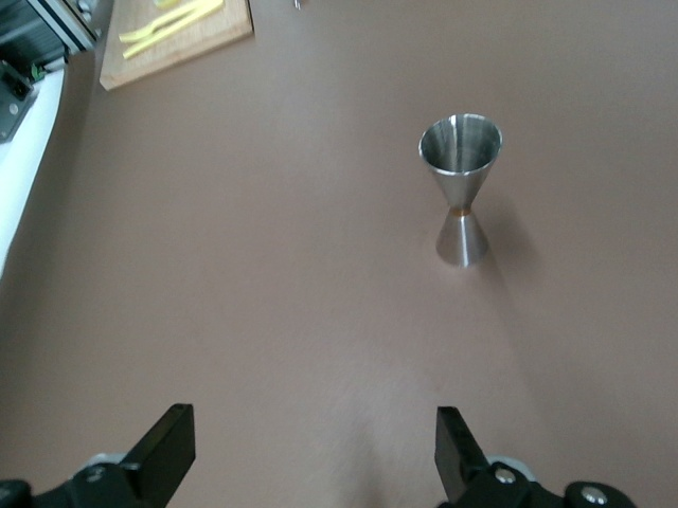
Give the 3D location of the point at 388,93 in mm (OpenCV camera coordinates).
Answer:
(50, -181, 450)

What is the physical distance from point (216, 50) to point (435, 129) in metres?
0.461

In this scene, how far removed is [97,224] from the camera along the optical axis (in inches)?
18.27

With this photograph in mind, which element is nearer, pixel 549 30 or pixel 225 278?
pixel 225 278

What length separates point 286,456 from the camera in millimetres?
286

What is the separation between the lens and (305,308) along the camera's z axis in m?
0.341

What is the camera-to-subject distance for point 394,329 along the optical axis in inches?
12.29

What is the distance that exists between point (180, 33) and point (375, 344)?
572 millimetres

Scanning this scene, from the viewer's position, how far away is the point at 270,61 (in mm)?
542

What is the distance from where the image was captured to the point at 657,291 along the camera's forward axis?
0.910 ft

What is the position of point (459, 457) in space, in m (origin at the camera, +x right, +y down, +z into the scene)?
(0.033, 0.057, 0.117)

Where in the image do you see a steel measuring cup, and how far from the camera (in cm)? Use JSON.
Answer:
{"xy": [461, 187], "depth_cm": 26.7}

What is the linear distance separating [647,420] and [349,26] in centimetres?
52.7

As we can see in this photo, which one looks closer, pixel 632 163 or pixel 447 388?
pixel 447 388

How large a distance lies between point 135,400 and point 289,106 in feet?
1.145

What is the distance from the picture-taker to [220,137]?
48.7 centimetres

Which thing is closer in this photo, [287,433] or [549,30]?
[287,433]

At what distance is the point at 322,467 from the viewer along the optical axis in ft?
0.906
